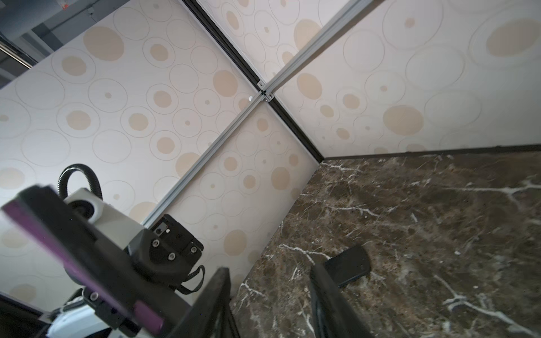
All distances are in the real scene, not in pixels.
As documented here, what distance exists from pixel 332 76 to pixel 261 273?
0.69 metres

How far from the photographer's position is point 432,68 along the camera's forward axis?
1.387 ft

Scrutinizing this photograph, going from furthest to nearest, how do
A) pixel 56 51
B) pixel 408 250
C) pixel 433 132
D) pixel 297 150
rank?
pixel 297 150, pixel 56 51, pixel 433 132, pixel 408 250

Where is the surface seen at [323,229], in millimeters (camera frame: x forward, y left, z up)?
(631, -177, -194)

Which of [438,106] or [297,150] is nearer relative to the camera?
[438,106]

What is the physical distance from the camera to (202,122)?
0.76 m

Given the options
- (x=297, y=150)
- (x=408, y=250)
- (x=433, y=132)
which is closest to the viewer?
(x=408, y=250)

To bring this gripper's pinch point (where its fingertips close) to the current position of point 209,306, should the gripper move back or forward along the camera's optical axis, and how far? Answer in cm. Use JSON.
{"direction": "back", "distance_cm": 2.7}

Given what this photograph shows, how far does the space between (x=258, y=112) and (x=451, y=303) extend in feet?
2.60

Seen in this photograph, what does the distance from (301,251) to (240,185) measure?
35.6 centimetres

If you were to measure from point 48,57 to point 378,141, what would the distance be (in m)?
1.08

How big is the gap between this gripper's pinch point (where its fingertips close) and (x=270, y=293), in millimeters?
619

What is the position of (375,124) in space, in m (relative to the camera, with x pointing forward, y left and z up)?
(0.627, -0.348, 0.134)

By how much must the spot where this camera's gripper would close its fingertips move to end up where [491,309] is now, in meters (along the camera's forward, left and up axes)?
(0.190, -0.335, -0.150)

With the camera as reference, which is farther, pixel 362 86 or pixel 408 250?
pixel 362 86

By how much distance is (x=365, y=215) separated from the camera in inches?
21.65

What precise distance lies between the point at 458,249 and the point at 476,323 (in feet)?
0.37

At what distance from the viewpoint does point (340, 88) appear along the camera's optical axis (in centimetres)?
61.7

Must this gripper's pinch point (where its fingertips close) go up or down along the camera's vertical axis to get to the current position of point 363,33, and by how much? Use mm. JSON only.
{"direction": "up", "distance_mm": 354}

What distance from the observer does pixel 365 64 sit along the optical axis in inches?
19.98

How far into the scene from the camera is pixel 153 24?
0.69 metres

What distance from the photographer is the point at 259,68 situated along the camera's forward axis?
799 mm

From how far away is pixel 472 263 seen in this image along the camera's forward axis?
0.33m

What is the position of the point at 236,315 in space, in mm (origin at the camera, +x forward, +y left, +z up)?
(661, 120, -483)

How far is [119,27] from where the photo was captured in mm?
650

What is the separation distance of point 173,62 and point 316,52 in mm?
531

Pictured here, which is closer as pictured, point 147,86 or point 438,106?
point 438,106
